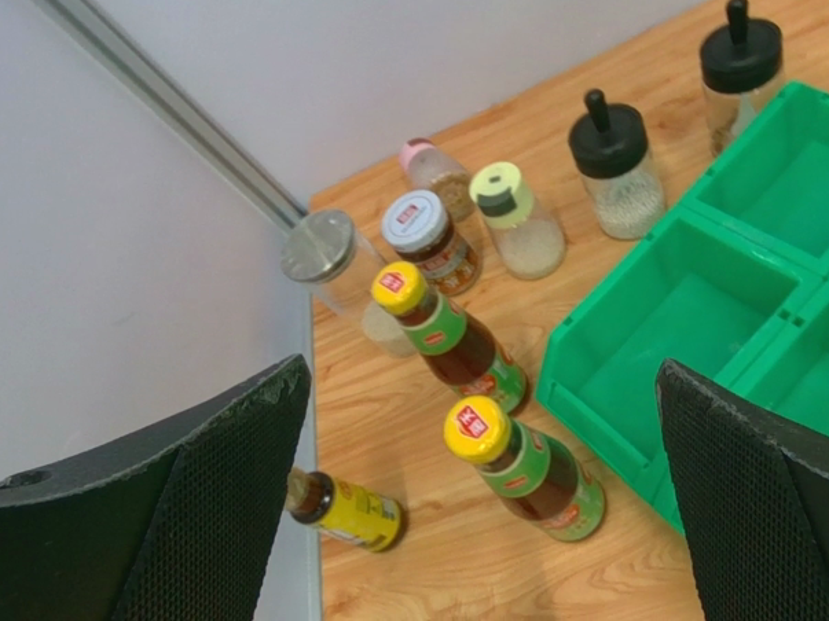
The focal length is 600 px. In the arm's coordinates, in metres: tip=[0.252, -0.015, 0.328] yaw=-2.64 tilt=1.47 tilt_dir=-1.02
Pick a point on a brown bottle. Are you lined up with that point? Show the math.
Brown bottle: at (469, 363)
Going straight down, the gripper lands at: (676, 566)
Gap right in the image ≈ -0.108 m
Gap up in the image ≈ 0.125 m
Image right, in the arm's axes = (cos(yaw), sin(yaw)) = (cos(-2.64), sin(-2.64)) = (-0.877, -0.481)
Image up, in the arm's axes = (-sin(yaw), cos(yaw)) = (0.481, -0.877)
Move = gap right * image right + gap up * image up = -0.108 * (-0.877, -0.481) + 0.125 * (0.481, -0.877) = (0.155, -0.058) m
New position = tip + move = (0.252, -0.015) + (0.155, -0.058) = (0.407, -0.073) m
Distance to move = sqrt(0.155^2 + (-0.058)^2) = 0.165 m
Lined up (within 0.02 m)? 0.165 >= 0.02, so no
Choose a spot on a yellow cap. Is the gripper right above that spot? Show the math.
Yellow cap: at (477, 429)
Going straight down, the gripper lands at: (676, 566)
Gap right in the image ≈ -0.062 m
Gap up in the image ≈ 0.039 m
Image right, in the arm's axes = (cos(yaw), sin(yaw)) = (cos(-2.64), sin(-2.64)) = (-0.877, -0.481)
Image up, in the arm's axes = (-sin(yaw), cos(yaw)) = (0.481, -0.877)
Move = gap right * image right + gap up * image up = -0.062 * (-0.877, -0.481) + 0.039 * (0.481, -0.877) = (0.073, -0.004) m
New position = tip + move = (0.252, -0.015) + (0.073, -0.004) = (0.325, -0.019) m
Distance to move = sqrt(0.073^2 + (-0.004)^2) = 0.073 m
Lined up (within 0.02 m)? 0.073 >= 0.02, so no
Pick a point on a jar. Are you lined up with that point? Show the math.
Jar: at (741, 50)
Going straight down, the gripper lands at: (676, 566)
Gap right in the image ≈ 0.122 m
Gap up in the image ≈ 0.347 m
Image right, in the arm's axes = (cos(yaw), sin(yaw)) = (cos(-2.64), sin(-2.64)) = (-0.877, -0.481)
Image up, in the arm's axes = (-sin(yaw), cos(yaw)) = (0.481, -0.877)
Move = gap right * image right + gap up * image up = 0.122 * (-0.877, -0.481) + 0.347 * (0.481, -0.877) = (0.060, -0.363) m
New position = tip + move = (0.252, -0.015) + (0.060, -0.363) = (0.312, -0.378) m
Distance to move = sqrt(0.060^2 + (-0.363)^2) = 0.368 m
Lined up (within 0.02 m)? 0.368 >= 0.02, so no
